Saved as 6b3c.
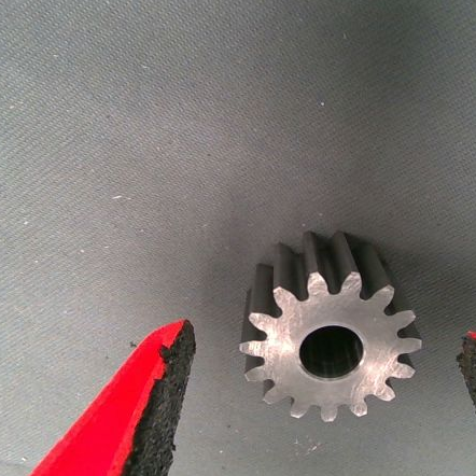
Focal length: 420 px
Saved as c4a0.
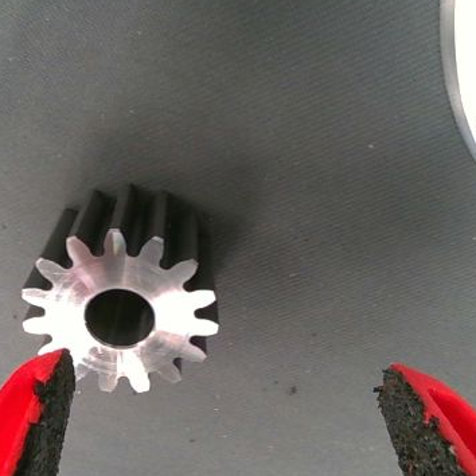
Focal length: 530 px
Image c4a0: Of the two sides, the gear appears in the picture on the left.
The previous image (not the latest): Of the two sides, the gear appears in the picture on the right.
